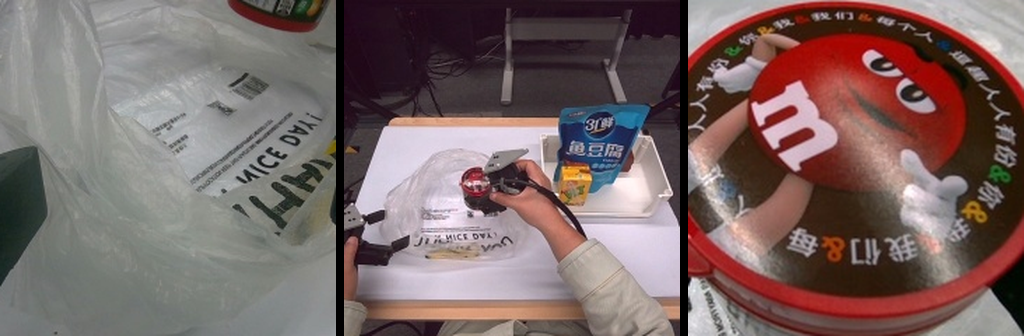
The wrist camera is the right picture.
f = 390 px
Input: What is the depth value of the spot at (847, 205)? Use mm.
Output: I'd estimate 62 mm.
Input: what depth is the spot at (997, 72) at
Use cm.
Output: Depth: 8.1 cm.
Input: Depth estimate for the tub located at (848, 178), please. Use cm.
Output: 6.4 cm or so.
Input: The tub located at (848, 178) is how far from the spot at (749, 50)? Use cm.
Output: Estimated: 3.4 cm.
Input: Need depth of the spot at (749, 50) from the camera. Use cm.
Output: Estimated at 7.5 cm.
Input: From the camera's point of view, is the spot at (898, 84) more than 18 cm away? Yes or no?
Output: No
